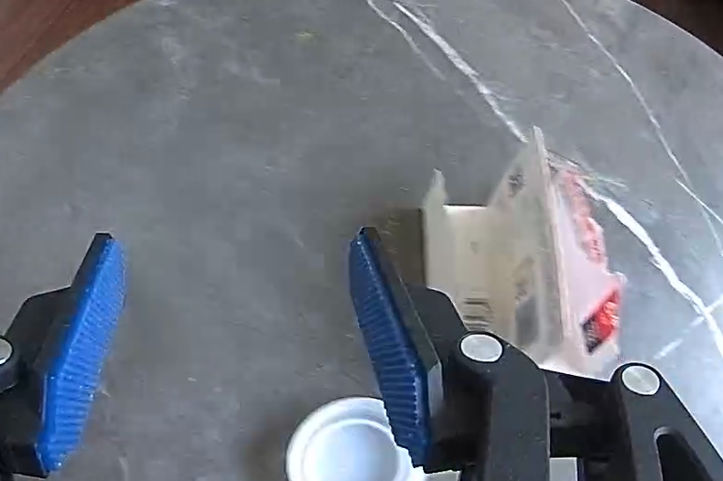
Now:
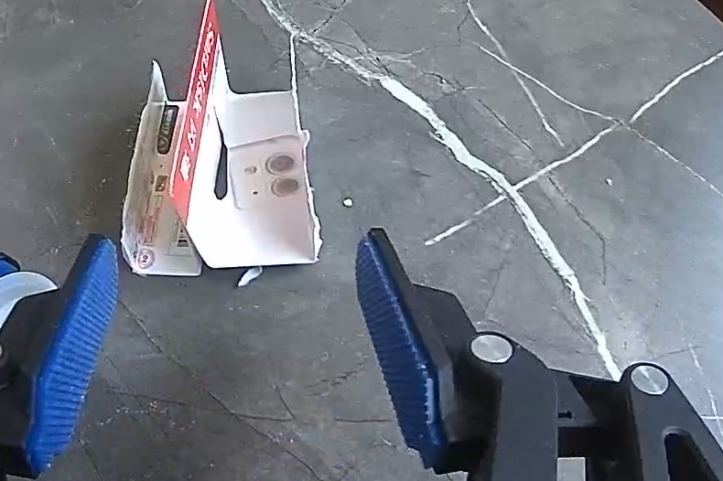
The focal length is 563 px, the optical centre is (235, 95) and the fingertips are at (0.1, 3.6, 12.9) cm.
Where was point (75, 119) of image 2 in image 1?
[322, 215]
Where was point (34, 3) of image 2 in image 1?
[219, 50]
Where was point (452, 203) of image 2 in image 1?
[669, 322]
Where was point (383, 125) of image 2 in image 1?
[616, 248]
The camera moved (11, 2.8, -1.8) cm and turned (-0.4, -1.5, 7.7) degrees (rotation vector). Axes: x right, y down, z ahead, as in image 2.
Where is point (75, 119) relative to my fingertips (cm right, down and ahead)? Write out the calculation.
Same point in image 1: (322, 215)
Lens distortion: small
Without the rotation = (322, 215) rotated by (0.4, 1.5, -7.7) degrees = (352, 198)
Disparity in x = 352 - 75 = 277 px
Pixels from centre = 352 - 235 = 117 px
Depth = (focal length * move right - pixels from centre * move ahead) / disparity = (563 * 11 - 117 * (-1.8)) / 277 = (6193 - (-210.6)) / 277 = 6403.6 / 277 = 23.1 cm
Right of the camera = (x - centre x) * depth / focal length = (75 - 235) * 23.1 / 563 = -6.6 cm
Down from the camera = (y - centre y) * depth / focal length = (119 - 95) * 23.1 / 563 = 1.0 cm
Offset = (right, down, depth) - fingertips = (-6.6, 1.0, 23.1) - (0.1, 3.6, 12.9) = (-6.7, -2.6, 10.2) cm
If I closed now, would that point be between the fingertips? no
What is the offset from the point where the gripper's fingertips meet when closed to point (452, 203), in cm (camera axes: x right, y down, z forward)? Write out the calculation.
Same point in image 1: (669, 322)
Lens distortion: too large to triangulate
Depth ≈ 16.5 cm
Right of the camera ≈ 6.8 cm
Down from the camera ≈ 3.4 cm
Offset = (right, down, depth) - fingertips = (6.8, 3.4, 16.5) - (0.1, 3.6, 12.9) = (6.7, -0.2, 3.6) cm
If I closed now, would that point be between the fingertips? no
